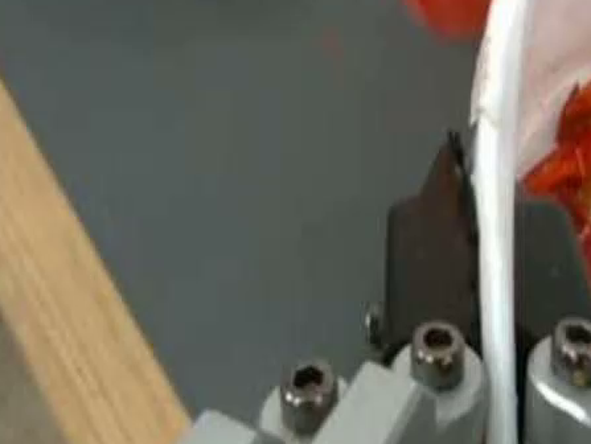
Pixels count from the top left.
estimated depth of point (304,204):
28.8 cm.
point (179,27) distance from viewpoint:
32.8 cm.
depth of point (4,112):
31.6 cm.
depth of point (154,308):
27.5 cm.
